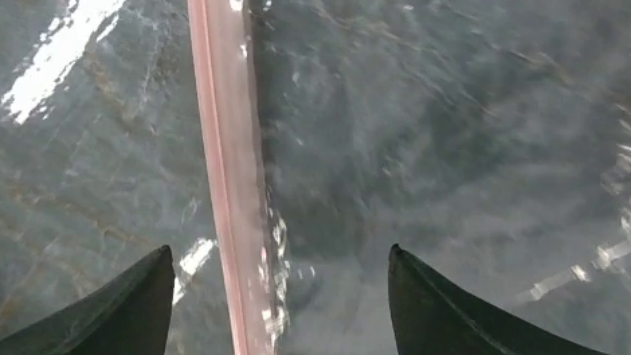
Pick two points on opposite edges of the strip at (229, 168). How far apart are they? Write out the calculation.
Real size ≈ 1.8 cm
Endpoints: (207, 171), (262, 166)
Size in the image = √((262 - 207)² + (171 - 166)²) = 55 px
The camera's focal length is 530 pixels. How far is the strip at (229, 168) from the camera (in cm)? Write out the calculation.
Distance from the camera = focal length · real size / size in the image = 530 · 1.8 / 55 = 17.3 cm
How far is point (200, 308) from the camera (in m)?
0.19
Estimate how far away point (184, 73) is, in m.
0.17
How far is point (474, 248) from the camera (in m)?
0.17
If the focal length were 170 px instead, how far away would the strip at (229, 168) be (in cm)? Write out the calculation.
Distance from the camera = focal length · real size / size in the image = 170 · 1.8 / 55 = 5.6 cm
